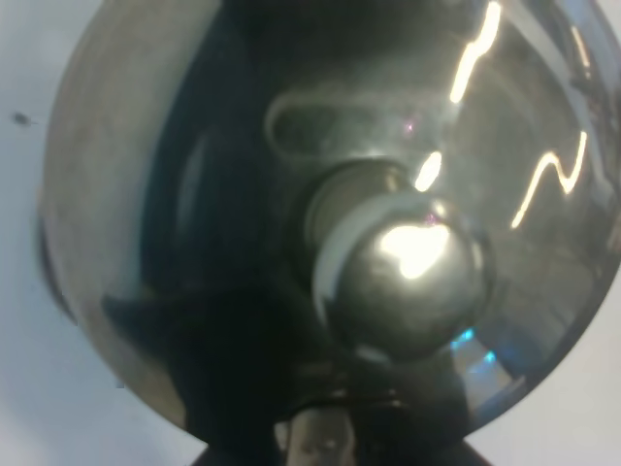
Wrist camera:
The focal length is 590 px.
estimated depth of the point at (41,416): 27.3 cm
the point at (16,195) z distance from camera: 25.9 cm
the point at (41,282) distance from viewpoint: 26.3 cm
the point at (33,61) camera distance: 25.2 cm
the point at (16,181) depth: 25.9 cm
